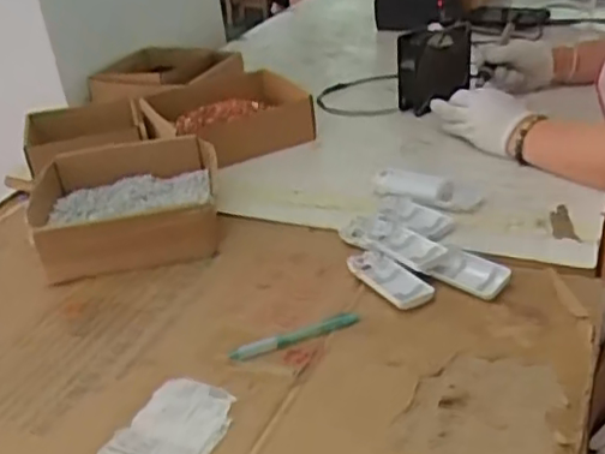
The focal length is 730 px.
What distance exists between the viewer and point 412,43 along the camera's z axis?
1016 millimetres

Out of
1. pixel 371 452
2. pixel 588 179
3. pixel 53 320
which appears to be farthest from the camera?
pixel 588 179

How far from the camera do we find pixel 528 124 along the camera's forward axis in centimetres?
89.4

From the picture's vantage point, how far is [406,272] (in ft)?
2.403

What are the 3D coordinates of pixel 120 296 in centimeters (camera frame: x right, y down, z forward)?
(-18.8, 7.1, 75.6)

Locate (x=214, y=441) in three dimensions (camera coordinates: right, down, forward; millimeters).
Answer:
(-69, 168, 572)

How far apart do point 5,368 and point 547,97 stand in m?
0.780

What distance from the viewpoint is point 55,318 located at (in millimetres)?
734

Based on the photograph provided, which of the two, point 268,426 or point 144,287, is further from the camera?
point 144,287

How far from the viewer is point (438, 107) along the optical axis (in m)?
0.980

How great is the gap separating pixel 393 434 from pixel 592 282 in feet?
0.887

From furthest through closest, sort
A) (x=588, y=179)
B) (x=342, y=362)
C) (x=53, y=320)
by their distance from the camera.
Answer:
(x=588, y=179), (x=53, y=320), (x=342, y=362)

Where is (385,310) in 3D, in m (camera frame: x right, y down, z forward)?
(0.079, 0.079, 0.697)

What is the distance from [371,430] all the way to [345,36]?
89.4 cm

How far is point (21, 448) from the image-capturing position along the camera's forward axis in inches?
23.33

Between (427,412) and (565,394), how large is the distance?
11.5 cm

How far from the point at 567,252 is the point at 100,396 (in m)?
0.474

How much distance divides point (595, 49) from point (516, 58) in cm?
11.6

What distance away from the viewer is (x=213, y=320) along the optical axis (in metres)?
0.729

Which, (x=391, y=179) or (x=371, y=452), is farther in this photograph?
(x=391, y=179)

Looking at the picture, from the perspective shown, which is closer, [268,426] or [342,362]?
[268,426]

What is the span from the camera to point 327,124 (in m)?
1.049

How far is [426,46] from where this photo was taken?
1035 millimetres
